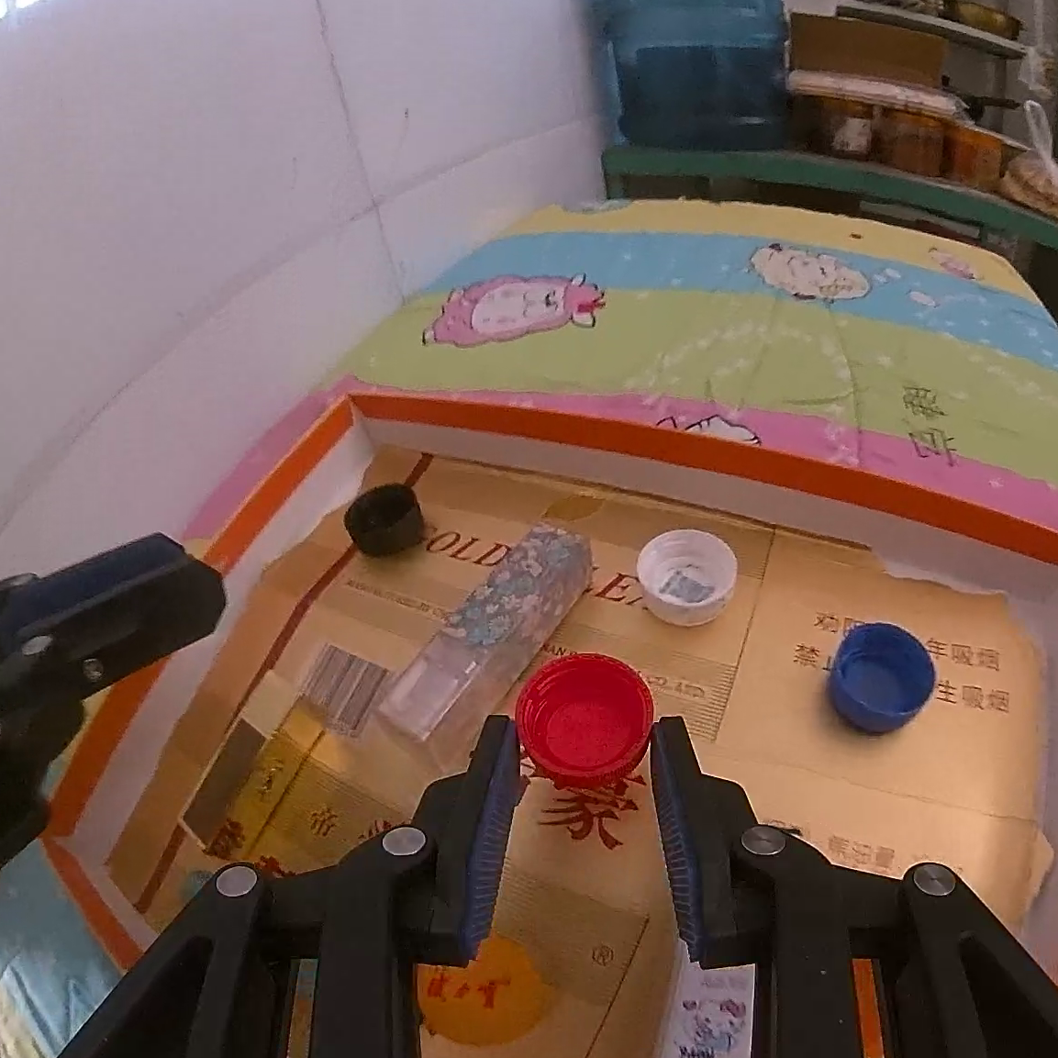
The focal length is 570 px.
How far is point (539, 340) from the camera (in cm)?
29.8
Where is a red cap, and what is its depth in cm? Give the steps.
Location: (586, 713)
Opposite edges: (516, 719), (652, 719)
Size in the image = 652 - 516 = 136 px
Actual size ≈ 3.0 cm
Distance from the camera = focal length · actual size / size in the image = 570 · 3.0 / 136 = 12.6 cm
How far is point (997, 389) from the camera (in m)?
0.24
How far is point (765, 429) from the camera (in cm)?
22.5
